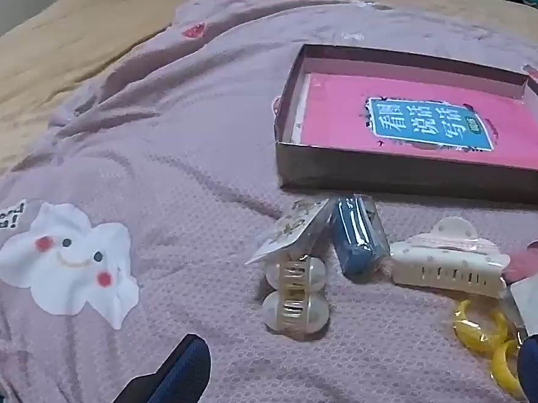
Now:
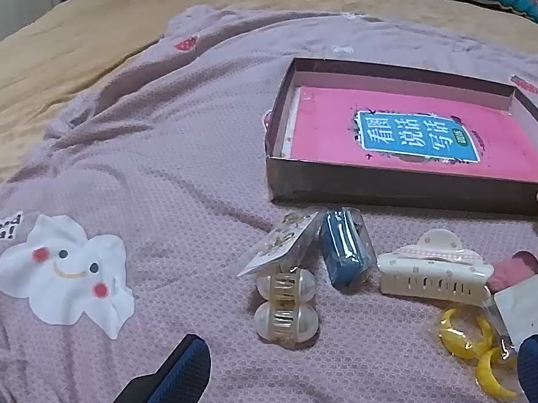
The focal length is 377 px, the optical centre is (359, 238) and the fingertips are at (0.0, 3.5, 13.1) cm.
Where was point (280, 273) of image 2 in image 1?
[290, 262]
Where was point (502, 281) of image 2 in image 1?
[518, 272]
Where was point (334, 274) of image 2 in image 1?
[346, 263]
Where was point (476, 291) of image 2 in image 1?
[491, 282]
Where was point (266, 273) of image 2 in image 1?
[275, 261]
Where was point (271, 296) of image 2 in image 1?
[280, 285]
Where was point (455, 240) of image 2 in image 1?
[470, 229]
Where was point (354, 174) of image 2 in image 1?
[366, 160]
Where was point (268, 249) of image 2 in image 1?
[277, 236]
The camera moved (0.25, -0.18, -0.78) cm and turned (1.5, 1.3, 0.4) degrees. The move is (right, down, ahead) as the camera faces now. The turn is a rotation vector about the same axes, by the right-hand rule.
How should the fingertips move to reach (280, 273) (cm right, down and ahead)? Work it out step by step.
Match in image 1: (290, 262)
Lens distortion: small
Corrected for the turn = (290, 262) rotated by (-1.5, -1.3, -0.4) degrees = (281, 273)
Disparity in x = 281 - 280 = 1 px, too small to triangulate
Estimated depth ≈ 21.0 cm
Right of the camera = (x - centre x) × depth / focal length = (280 - 359) × 21.0 / 377 = -4.4 cm
Down from the camera = (y - centre y) × depth / focal length = (273 - 238) × 21.0 / 377 = 1.9 cm
Offset = (right, down, depth) - fingertips = (-4.4, 1.9, 21.0) - (0.0, 3.5, 13.1) = (-4.4, -1.6, 7.9) cm
Between the fingers? no
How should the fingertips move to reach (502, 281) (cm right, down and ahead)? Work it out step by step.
Match in image 1: (518, 272)
Lens distortion: too large to triangulate
Estimated depth ≈ 23.4 cm
Right of the camera ≈ 9.4 cm
Down from the camera ≈ 2.9 cm
Offset = (right, down, depth) - fingertips = (9.4, 2.9, 23.4) - (0.0, 3.5, 13.1) = (9.4, -0.6, 10.3) cm
Between the fingers? no
